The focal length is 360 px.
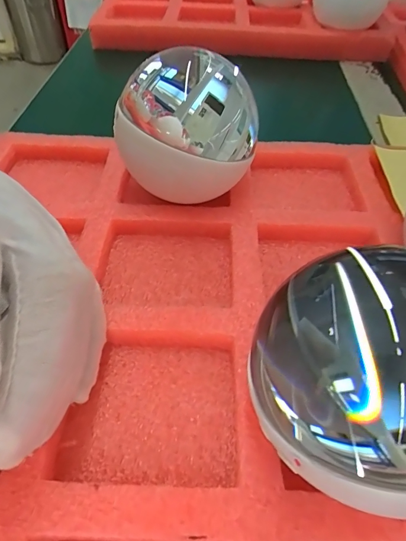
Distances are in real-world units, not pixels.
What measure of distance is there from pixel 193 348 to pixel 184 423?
1.27 inches

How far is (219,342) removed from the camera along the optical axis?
15.3 cm

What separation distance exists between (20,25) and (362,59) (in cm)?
220.2

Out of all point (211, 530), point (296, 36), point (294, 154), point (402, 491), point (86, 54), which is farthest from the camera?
point (86, 54)

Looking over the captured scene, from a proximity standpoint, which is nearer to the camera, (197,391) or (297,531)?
(297,531)

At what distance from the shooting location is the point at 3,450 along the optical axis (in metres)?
0.099

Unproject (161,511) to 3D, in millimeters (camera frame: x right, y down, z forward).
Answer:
(-13, 74, 111)

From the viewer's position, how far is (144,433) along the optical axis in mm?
135

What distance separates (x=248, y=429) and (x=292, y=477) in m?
0.020

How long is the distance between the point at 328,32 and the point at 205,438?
404 millimetres

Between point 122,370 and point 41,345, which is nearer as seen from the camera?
point 41,345

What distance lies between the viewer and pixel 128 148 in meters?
0.187

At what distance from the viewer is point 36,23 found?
1869 millimetres

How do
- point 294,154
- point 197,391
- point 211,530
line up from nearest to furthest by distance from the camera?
point 211,530 → point 197,391 → point 294,154

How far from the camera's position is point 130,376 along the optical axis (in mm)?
150

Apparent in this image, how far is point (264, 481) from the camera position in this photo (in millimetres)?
117

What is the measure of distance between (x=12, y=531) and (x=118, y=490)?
0.032 metres

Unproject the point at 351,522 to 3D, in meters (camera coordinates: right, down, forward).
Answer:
(0.045, 0.077, 0.109)

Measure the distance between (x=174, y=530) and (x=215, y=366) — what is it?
0.060 meters

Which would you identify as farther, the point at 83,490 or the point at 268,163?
the point at 268,163

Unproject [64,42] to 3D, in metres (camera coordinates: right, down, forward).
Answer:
(-0.747, -1.230, 1.944)

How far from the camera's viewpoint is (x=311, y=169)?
9.61 inches

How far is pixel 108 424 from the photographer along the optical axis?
0.450 feet
